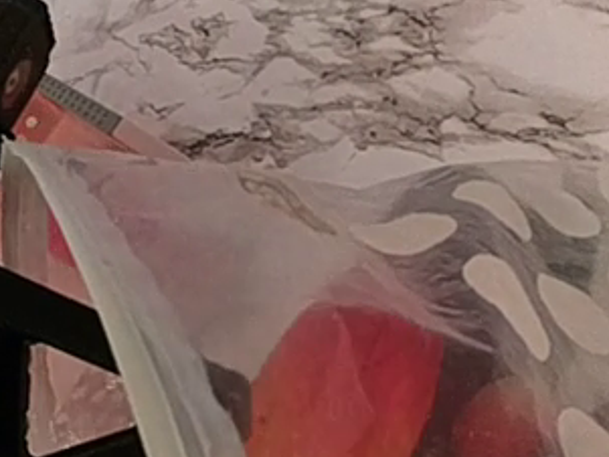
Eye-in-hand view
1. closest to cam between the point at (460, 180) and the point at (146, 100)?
the point at (460, 180)
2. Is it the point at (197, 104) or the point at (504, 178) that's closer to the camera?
the point at (504, 178)
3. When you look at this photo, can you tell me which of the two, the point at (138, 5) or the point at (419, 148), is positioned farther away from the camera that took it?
the point at (138, 5)
